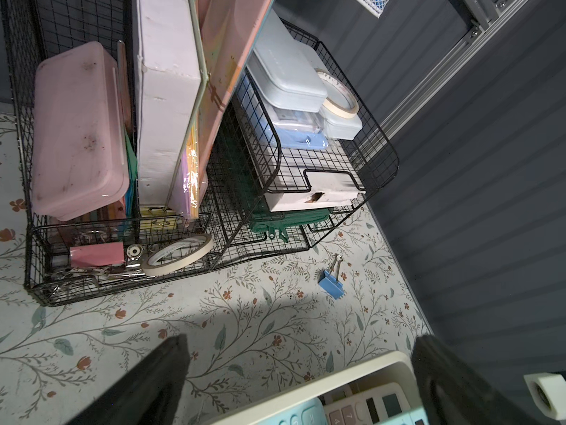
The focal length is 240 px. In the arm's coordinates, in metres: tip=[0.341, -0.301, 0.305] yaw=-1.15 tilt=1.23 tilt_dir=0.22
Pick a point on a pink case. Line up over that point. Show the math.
Pink case: pixel (79, 171)
Where the gripper would land: (179, 401)
Offset right in the picture: about -0.163 m
Offset up in the picture: about 0.157 m
Picture right, in the arm's axes = (cos(yaw), sin(yaw)) = (cos(-1.15), sin(-1.15)) = (0.408, -0.913)
Picture up, in the arm's axes = (-sin(yaw), cos(yaw)) = (0.913, 0.408)
Move = offset right * picture right + offset up * picture up = -0.163 * (0.408, -0.913) + 0.157 * (0.913, 0.408) = (0.077, 0.213) m
New position = tip + move = (0.341, -0.301) + (0.077, 0.213) = (0.418, -0.088) m
Distance to move = sqrt(0.077^2 + 0.213^2) = 0.226 m
Lined up before moving (within 0.02 m)? 0.226 >= 0.02, so no
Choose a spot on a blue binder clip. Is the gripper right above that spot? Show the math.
Blue binder clip: pixel (329, 282)
Where the gripper would land: (179, 401)
Offset right in the picture: about 0.222 m
Offset up in the picture: about 0.183 m
Picture right, in the arm's axes = (cos(yaw), sin(yaw)) = (cos(-1.15), sin(-1.15)) = (0.408, -0.913)
Picture up, in the arm's axes = (-sin(yaw), cos(yaw)) = (0.913, 0.408)
Move = offset right * picture right + offset up * picture up = 0.222 * (0.408, -0.913) + 0.183 * (0.913, 0.408) = (0.258, -0.128) m
New position = tip + move = (0.341, -0.301) + (0.258, -0.128) = (0.599, -0.429) m
Distance to move = sqrt(0.258^2 + (-0.128)^2) = 0.288 m
Lined up (within 0.02 m)? 0.288 >= 0.02, so no
